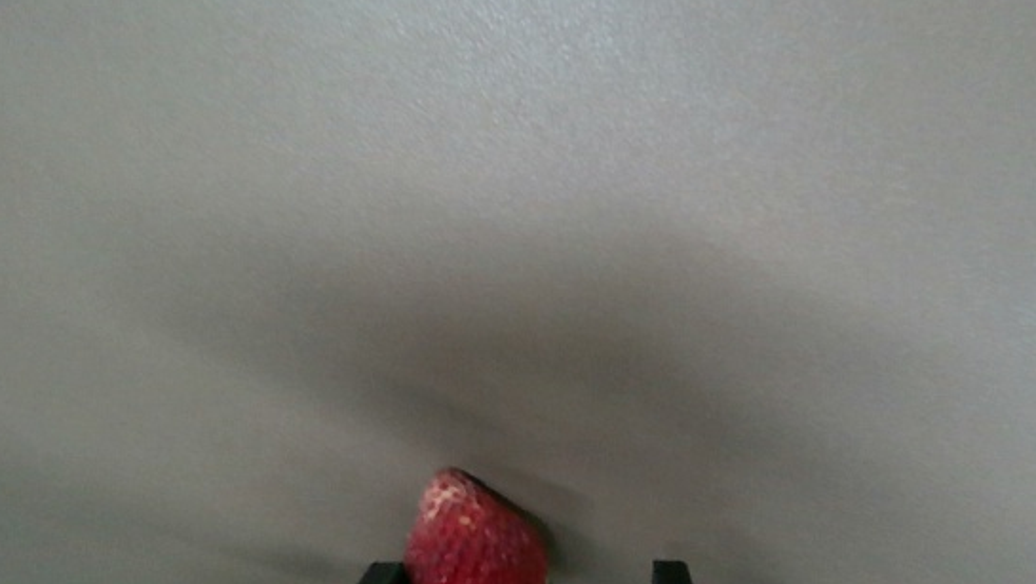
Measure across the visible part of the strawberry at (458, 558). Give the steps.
Physical size ≈ 3.0 cm
Edges: (406, 565), (545, 549)
Size in the image = √((545 − 406)² + (565 − 549)²) = 140 px
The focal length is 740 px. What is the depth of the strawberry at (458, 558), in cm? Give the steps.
Depth = focal length × physical size ÷ size in the image = 740 × 3.0 ÷ 140 = 15.9 cm
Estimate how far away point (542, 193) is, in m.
0.156
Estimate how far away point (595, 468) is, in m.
0.168
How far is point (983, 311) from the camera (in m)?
0.162
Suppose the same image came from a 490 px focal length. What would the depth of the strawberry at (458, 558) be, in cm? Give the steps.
Depth = focal length × physical size ÷ size in the image = 490 × 3.0 ÷ 140 = 10.5 cm
